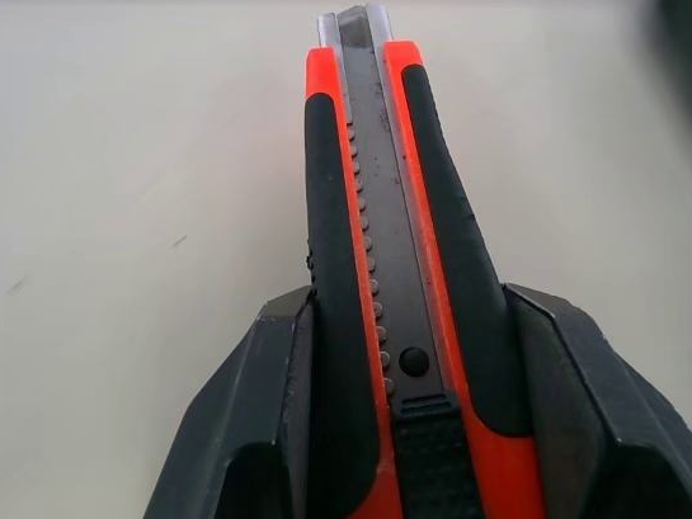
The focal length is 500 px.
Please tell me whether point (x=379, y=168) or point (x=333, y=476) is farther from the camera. Point (x=379, y=168) sits farther back.
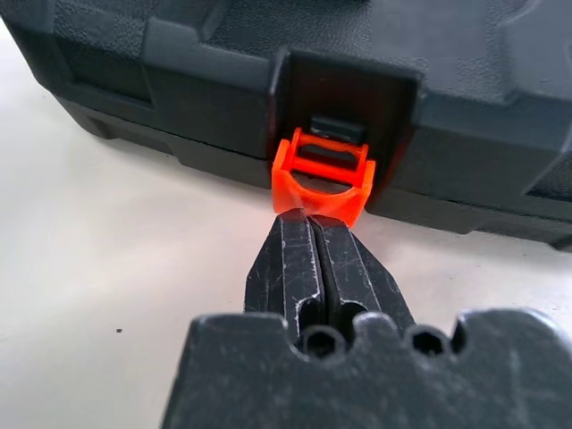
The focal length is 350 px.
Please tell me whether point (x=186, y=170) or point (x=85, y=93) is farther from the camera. Point (x=186, y=170) sits farther back.
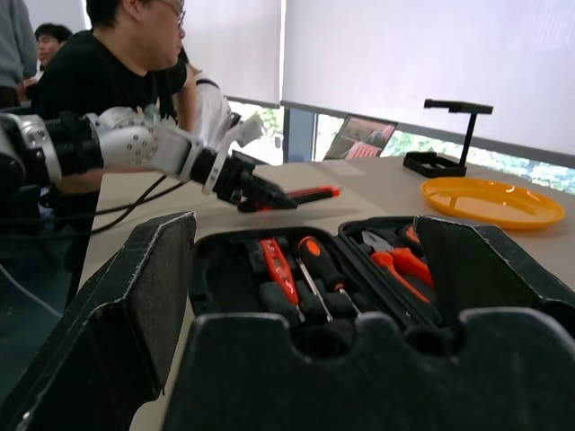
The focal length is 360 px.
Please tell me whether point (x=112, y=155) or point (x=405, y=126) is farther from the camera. Point (x=405, y=126) sits farther back.
